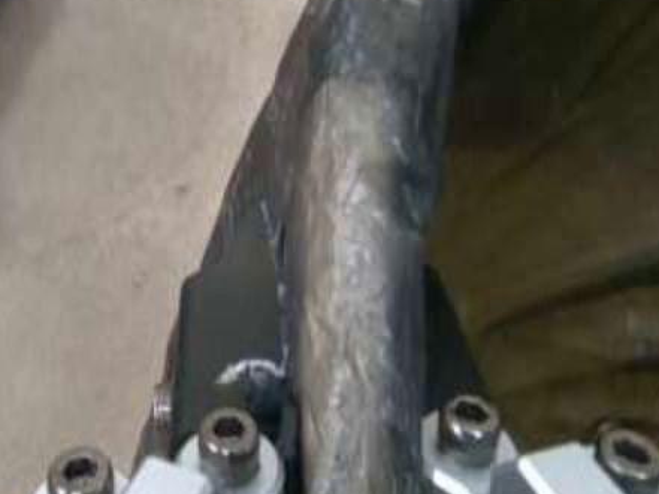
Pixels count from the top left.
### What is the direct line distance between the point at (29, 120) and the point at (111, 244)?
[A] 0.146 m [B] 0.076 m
[A] 0.146 m

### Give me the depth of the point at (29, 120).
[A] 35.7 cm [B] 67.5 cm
[B] 67.5 cm

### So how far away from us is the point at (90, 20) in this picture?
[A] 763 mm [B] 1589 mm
[A] 763 mm

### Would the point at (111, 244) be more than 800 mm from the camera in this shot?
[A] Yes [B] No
[B] No

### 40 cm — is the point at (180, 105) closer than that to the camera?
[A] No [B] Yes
[A] No

